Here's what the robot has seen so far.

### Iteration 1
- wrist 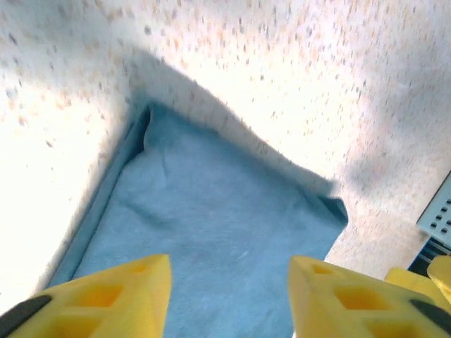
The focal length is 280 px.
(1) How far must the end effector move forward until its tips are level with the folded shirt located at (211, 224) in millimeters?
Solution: 71 mm.
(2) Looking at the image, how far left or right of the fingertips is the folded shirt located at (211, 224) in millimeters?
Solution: Left 11 mm.

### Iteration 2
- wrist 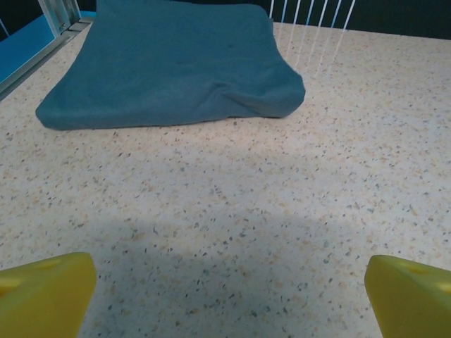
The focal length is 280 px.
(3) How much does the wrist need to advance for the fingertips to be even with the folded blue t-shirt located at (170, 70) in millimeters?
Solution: 191 mm.
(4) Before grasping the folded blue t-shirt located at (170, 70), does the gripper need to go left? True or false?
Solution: True.
